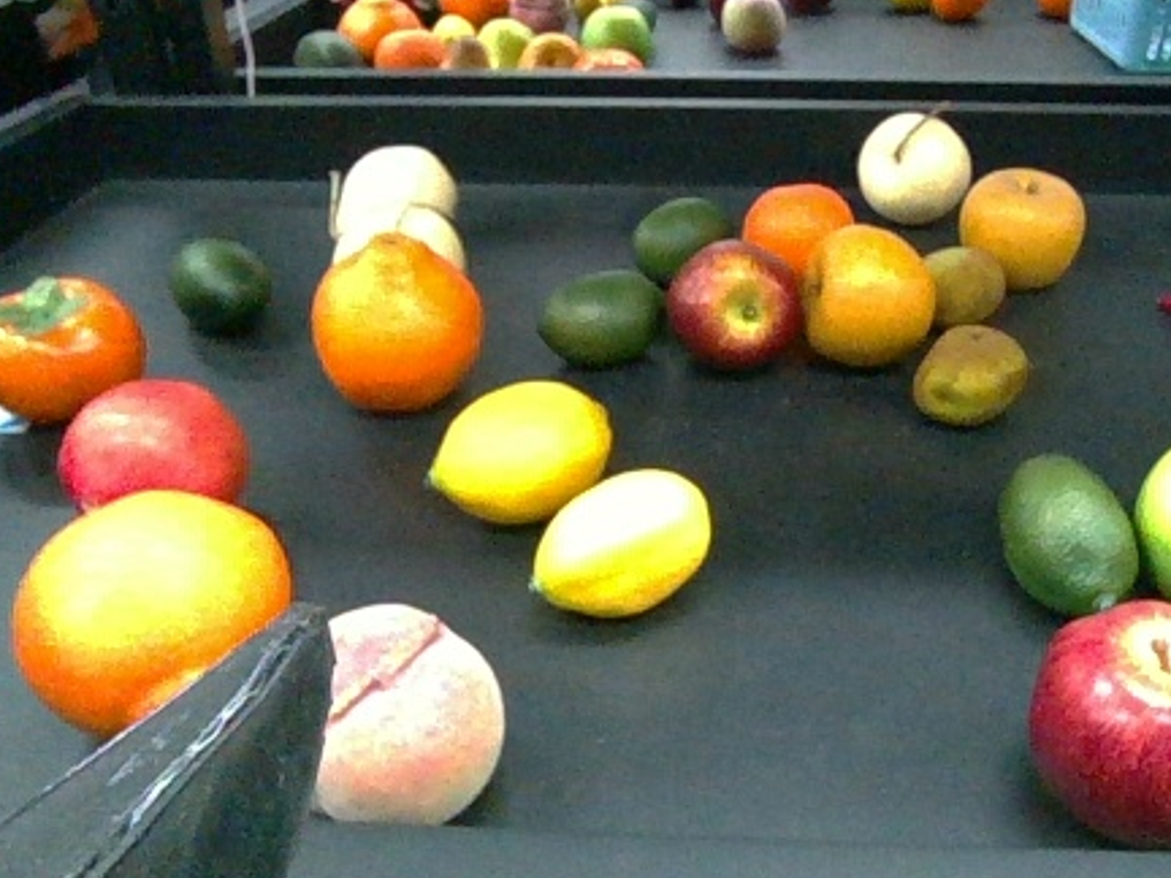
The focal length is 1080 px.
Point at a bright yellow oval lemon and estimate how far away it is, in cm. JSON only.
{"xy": [521, 451], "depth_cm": 52.5}
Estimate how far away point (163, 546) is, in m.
0.399
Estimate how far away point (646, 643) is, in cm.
47.0
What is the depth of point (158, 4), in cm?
100.5
